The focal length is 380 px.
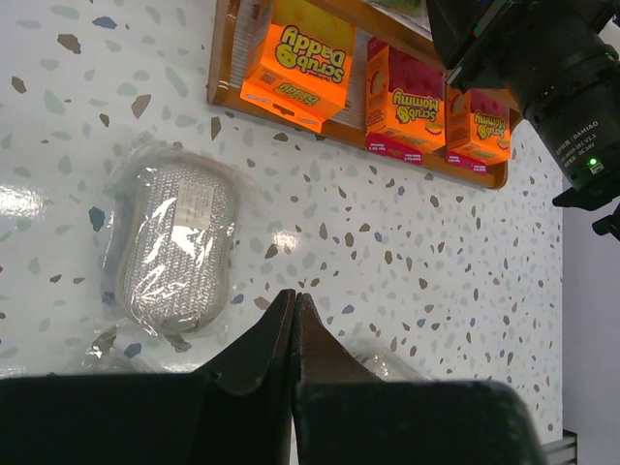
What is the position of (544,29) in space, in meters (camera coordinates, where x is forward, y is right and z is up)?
(0.233, 0.143, 0.128)

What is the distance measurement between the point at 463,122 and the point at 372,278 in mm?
260

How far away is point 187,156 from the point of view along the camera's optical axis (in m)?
0.336

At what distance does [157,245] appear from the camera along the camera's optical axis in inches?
12.21

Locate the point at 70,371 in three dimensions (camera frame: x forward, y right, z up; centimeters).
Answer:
(31.8, -20.9, -11.6)

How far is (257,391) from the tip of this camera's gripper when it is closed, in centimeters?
9.5

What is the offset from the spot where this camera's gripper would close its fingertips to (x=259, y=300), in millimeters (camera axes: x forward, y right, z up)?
(266, -54, -47)

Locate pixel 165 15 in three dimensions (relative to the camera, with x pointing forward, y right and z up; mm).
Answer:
(379, -153, 223)

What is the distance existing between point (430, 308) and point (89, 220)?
17.80 inches

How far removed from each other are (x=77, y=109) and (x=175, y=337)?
0.220m

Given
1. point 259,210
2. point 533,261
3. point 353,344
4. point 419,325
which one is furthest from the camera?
point 533,261

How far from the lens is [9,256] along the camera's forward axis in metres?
0.301

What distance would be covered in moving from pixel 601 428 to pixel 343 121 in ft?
2.533

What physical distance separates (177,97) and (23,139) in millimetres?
138

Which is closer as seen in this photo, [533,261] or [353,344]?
[353,344]

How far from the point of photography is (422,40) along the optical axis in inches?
13.58

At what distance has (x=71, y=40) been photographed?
33.3 centimetres

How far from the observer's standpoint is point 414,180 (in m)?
0.558

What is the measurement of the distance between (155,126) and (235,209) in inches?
4.62

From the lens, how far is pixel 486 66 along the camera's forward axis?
262 mm

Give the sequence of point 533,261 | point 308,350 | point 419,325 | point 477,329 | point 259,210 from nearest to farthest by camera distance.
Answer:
point 308,350 → point 259,210 → point 419,325 → point 477,329 → point 533,261

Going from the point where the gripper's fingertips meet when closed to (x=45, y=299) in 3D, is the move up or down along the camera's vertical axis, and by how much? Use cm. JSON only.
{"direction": "down", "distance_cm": 2.9}

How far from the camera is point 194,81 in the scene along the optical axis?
39.1 centimetres

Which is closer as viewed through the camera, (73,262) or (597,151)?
(597,151)

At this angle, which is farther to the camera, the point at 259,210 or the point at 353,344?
the point at 353,344

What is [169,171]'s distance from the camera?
0.319 metres

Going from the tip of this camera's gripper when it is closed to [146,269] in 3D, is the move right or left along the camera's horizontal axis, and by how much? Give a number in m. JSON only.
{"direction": "left", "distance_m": 0.130}
